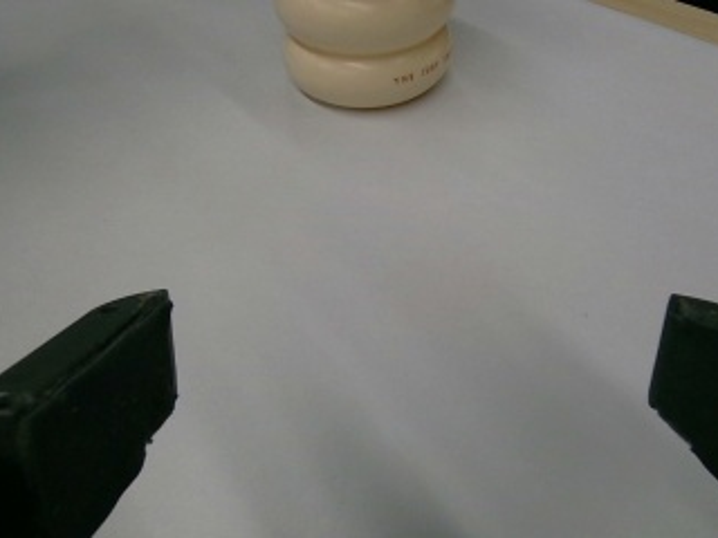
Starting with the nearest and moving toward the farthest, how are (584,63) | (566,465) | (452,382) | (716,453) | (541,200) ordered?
(716,453)
(566,465)
(452,382)
(541,200)
(584,63)

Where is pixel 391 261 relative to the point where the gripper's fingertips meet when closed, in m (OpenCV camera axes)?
(0.005, -0.010, 0.103)

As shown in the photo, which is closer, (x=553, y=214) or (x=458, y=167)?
(x=553, y=214)

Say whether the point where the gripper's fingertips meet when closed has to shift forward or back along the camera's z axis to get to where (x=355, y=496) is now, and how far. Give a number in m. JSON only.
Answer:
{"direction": "forward", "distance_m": 0.043}

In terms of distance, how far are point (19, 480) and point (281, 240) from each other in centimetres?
17.4

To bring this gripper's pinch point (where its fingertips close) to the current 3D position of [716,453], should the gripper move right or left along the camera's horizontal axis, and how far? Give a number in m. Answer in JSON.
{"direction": "right", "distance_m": 0.042}

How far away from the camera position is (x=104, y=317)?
79 mm

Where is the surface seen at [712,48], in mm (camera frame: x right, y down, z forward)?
(229, -143, 311)

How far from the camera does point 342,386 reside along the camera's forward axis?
0.589 feet

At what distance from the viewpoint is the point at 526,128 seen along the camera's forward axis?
0.269 meters

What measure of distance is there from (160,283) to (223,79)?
166 mm

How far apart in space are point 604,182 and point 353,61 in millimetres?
145

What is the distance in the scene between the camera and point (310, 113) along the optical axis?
289 millimetres

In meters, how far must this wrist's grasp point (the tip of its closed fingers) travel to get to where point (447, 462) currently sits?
0.077

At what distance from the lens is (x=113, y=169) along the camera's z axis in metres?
0.268

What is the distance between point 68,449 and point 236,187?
0.201m

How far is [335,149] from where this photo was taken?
0.267 m

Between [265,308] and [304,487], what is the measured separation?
0.074 metres

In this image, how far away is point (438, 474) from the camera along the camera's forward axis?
0.518 ft

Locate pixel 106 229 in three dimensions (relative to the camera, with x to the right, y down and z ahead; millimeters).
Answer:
(-123, -19, 239)

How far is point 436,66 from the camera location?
281 mm

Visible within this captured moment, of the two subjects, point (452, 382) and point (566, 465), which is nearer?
point (566, 465)

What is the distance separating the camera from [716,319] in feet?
0.227

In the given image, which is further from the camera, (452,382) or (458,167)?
(458,167)

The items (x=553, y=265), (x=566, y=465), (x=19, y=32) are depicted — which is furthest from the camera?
(x=19, y=32)

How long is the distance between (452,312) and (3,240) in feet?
0.716

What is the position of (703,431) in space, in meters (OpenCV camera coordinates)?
(0.051, 0.024, 0.071)
